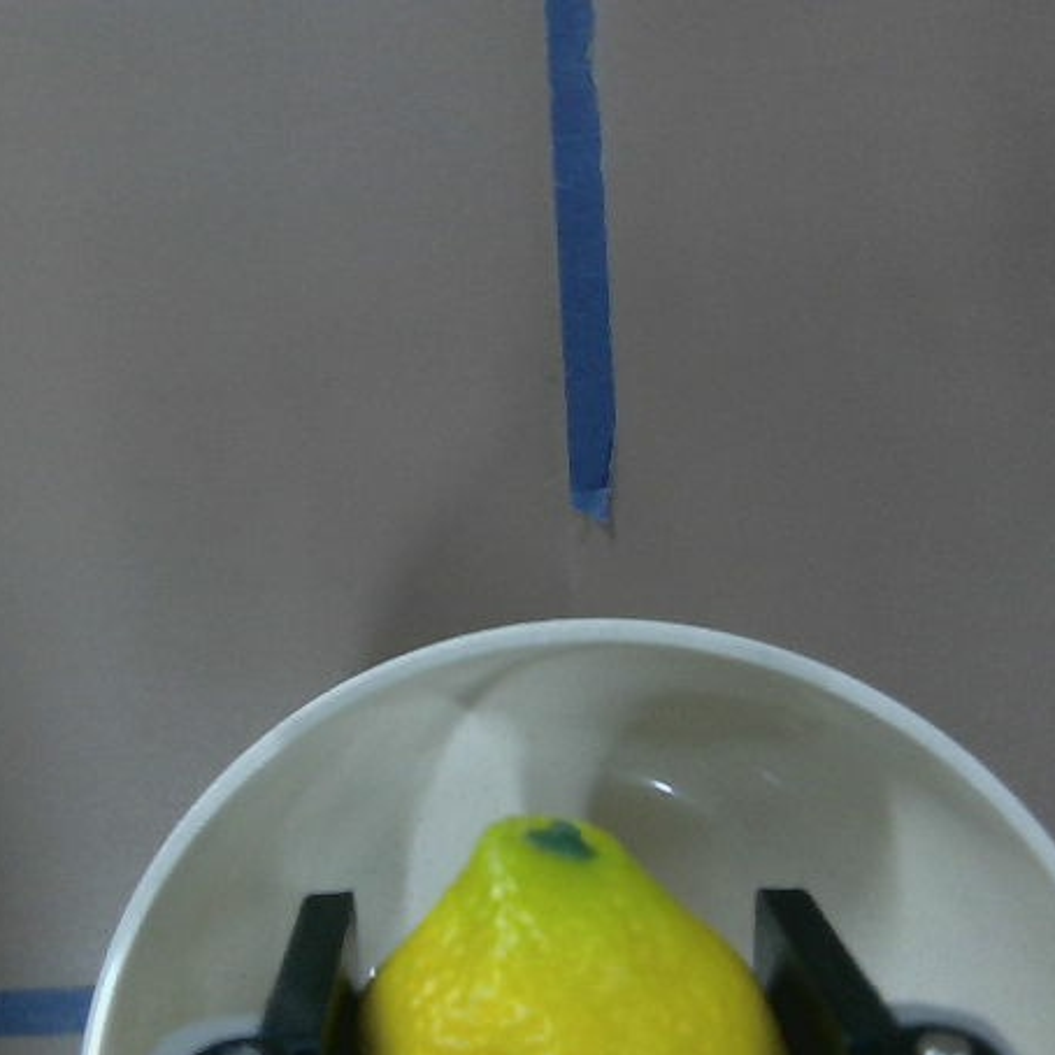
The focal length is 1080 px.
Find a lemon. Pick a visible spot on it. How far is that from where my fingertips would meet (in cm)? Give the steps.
Where the fingertips would meet: at (553, 946), depth: about 16.0 cm
Lemon: at (558, 988), depth: about 12.4 cm
Ahead = object depth - fingertip depth = 12.4 - 16.0 = -3.6 cm
Right of the fingertips: about -0.2 cm
Down from the fingertips: about -0.8 cm
Total distance = sqrt(ahead^2 + right^2 + down^2) = sqrt((-3.6)^2 + (-0.2)^2 + (-0.8)^2) = 3.7 cm
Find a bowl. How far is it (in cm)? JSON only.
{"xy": [744, 765], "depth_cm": 21.8}
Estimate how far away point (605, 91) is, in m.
0.216
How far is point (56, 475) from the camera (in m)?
0.228
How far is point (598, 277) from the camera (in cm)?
21.7
